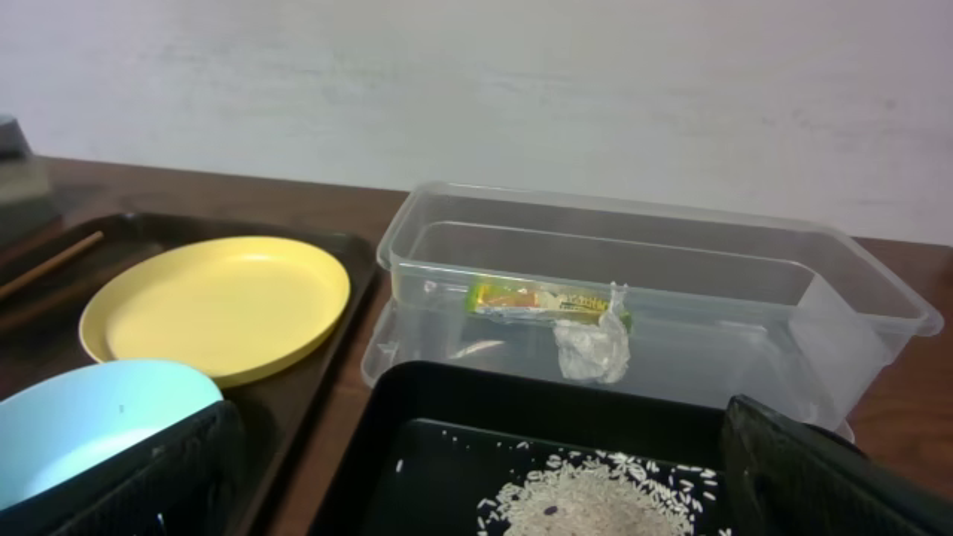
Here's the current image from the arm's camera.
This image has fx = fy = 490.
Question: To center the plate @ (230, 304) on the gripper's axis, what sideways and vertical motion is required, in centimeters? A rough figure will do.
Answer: left: 19, then down: 12

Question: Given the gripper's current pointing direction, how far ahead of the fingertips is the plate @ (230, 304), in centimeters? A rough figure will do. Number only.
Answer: 26

